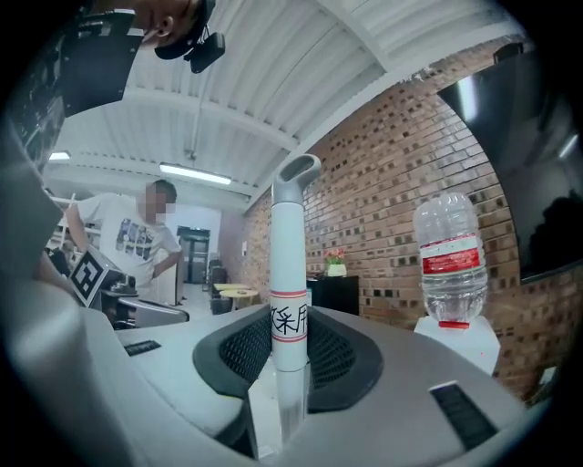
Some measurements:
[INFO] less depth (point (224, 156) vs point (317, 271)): Point (317, 271)
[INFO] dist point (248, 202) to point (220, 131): 1.96m
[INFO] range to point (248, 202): 3.55m
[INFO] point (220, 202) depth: 3.22m
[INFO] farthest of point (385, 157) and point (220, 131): Point (220, 131)
